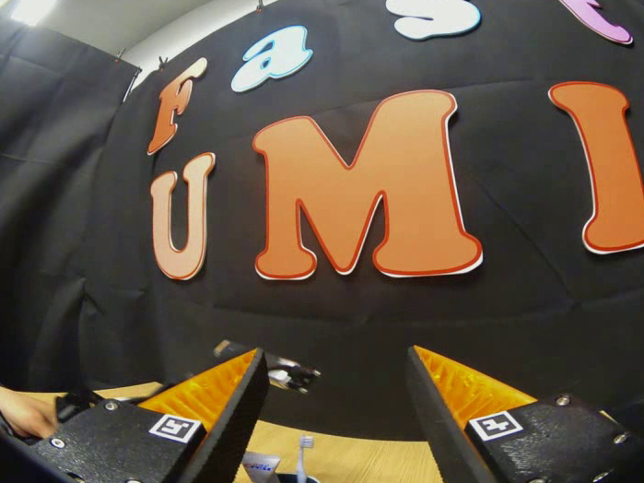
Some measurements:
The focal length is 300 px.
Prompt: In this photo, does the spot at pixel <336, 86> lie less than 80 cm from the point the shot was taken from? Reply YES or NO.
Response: YES

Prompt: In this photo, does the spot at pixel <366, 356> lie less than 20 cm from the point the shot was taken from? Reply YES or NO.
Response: NO

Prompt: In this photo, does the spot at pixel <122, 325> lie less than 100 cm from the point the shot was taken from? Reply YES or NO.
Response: YES

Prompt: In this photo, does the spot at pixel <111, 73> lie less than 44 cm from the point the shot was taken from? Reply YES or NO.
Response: NO

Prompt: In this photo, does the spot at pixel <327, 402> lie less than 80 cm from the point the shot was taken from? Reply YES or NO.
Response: YES

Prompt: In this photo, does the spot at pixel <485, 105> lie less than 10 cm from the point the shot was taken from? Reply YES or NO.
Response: NO

